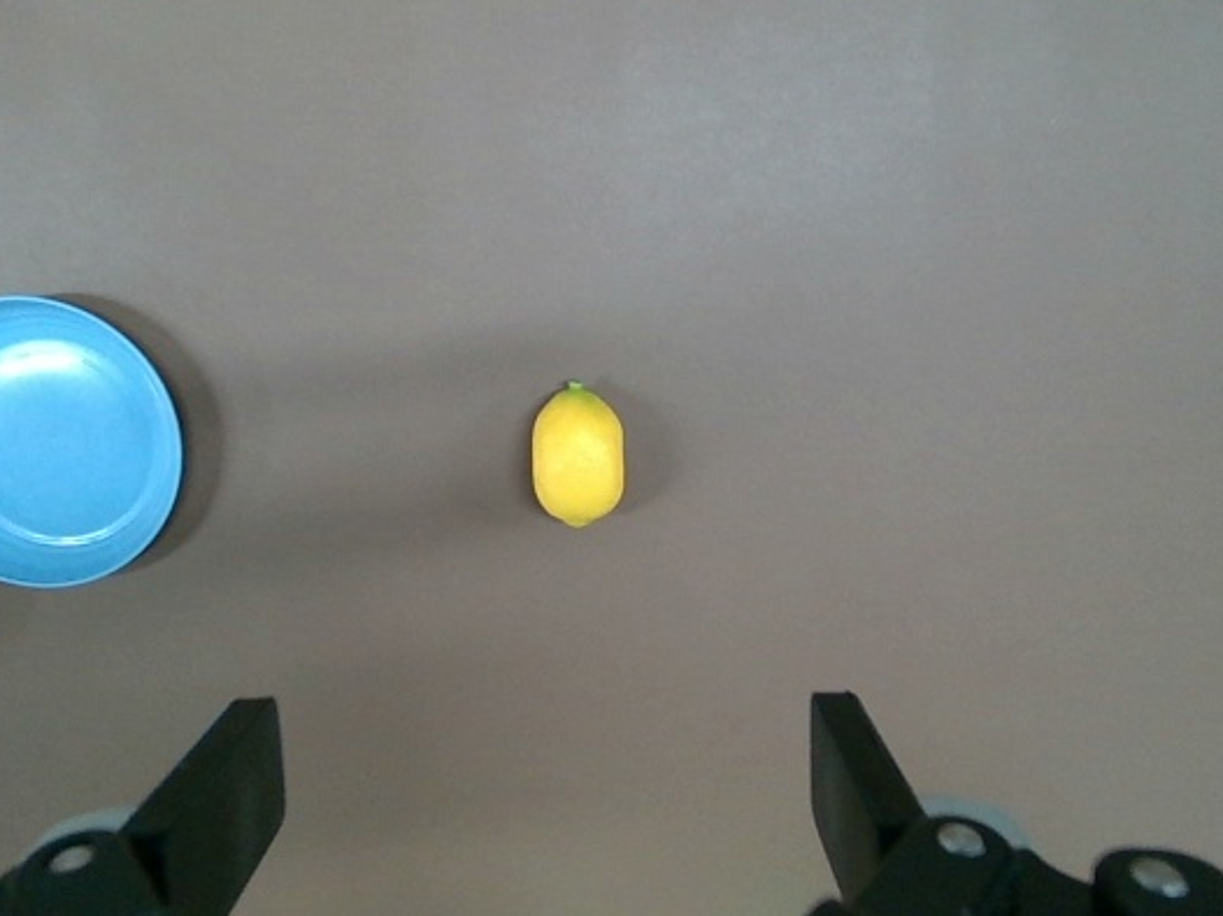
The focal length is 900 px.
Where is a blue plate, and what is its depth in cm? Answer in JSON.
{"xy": [33, 438], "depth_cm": 60.4}
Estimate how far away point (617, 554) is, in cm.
62.9
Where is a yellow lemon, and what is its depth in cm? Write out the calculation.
Location: (575, 454)
Edges: (578, 382), (578, 526)
Apparent size = 526 - 382 = 144 px
Actual size: about 9.2 cm
Distance = focal length * actual size / apparent size = 900 * 9.2 / 144 = 57.5 cm
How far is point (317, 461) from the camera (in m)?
0.62
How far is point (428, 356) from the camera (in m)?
0.61
